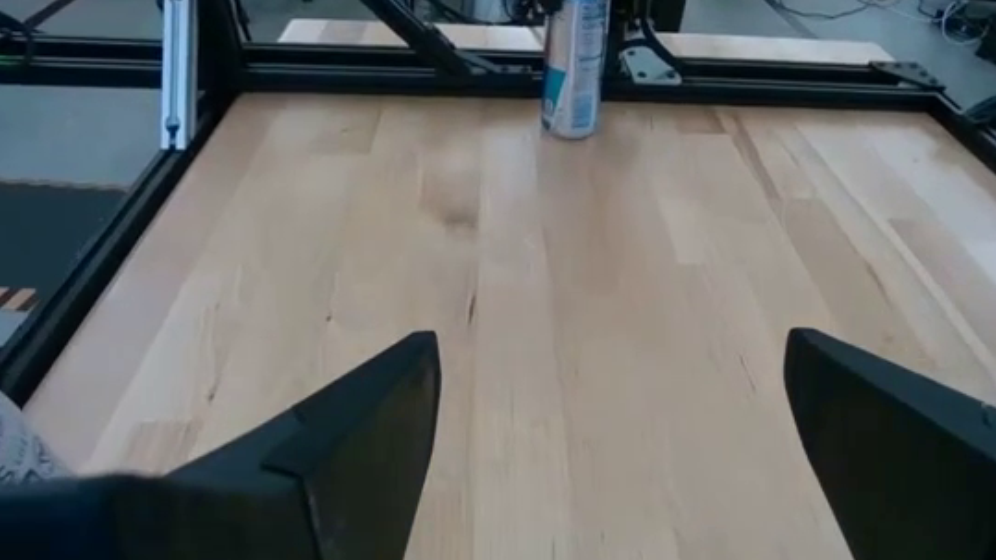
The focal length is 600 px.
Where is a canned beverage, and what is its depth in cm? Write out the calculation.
Location: (575, 37)
Edges: (546, 49), (605, 55)
Apparent size = √((605 − 546)² + (55 − 49)²) = 59 px
Physical size ≈ 5.0 cm
Depth = focal length × physical size / apparent size = 600 × 5.0 / 59 = 50.8 cm
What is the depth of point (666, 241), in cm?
44.7
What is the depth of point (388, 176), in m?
0.48
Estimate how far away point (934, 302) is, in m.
0.42
